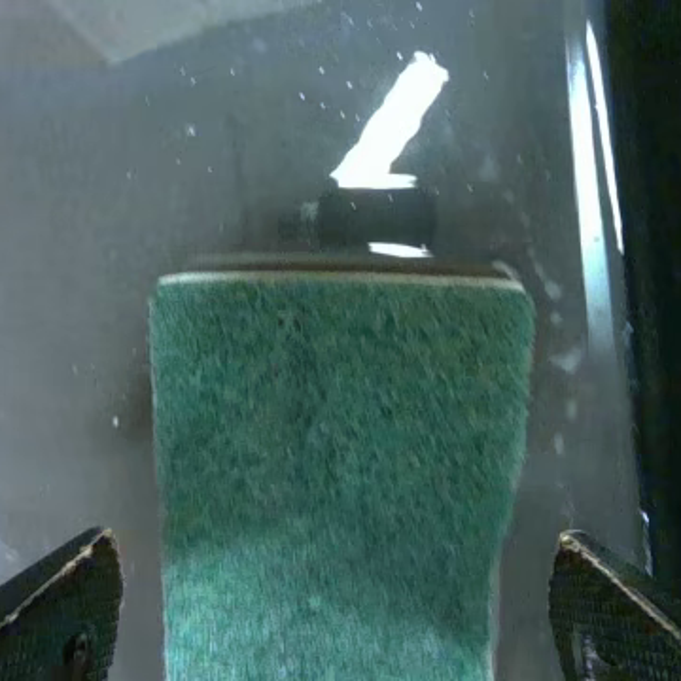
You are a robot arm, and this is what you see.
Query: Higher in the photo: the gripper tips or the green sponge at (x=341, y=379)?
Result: the green sponge at (x=341, y=379)
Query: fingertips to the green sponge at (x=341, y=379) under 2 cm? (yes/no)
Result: no
